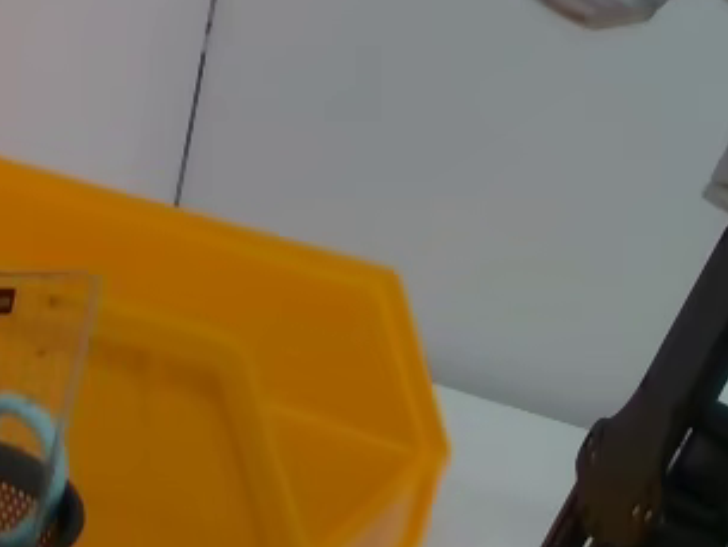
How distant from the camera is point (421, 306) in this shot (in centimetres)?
85.4

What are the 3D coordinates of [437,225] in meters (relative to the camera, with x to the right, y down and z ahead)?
(0.043, -0.028, 0.843)

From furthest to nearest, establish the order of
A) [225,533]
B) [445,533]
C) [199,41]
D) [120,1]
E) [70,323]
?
[199,41]
[120,1]
[445,533]
[225,533]
[70,323]

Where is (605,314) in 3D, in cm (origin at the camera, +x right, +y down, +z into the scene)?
(13.7, 2.3, 82.3)

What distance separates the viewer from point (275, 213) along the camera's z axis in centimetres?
87.1

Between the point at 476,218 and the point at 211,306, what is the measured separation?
1.070ft

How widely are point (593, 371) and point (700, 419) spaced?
1.470ft

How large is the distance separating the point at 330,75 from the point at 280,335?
0.346 metres

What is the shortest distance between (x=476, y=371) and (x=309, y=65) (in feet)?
0.667

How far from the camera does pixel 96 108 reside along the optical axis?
0.765 metres

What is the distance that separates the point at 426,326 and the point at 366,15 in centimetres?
18.3

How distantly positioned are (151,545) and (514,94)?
18.17 inches

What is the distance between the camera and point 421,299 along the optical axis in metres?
0.853

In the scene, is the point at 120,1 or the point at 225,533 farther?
the point at 120,1

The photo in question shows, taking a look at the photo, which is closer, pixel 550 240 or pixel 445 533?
pixel 445 533

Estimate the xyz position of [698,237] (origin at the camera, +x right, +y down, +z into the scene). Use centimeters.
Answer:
(18.5, -2.0, 80.0)

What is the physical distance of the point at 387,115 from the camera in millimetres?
840

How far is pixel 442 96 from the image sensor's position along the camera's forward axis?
82.9 centimetres

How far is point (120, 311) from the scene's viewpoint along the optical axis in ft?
1.322

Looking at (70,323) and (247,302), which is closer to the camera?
(70,323)

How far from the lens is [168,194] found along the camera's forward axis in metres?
0.875

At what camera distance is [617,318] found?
82.1cm

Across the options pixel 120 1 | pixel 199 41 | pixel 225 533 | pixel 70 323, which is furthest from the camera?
pixel 199 41
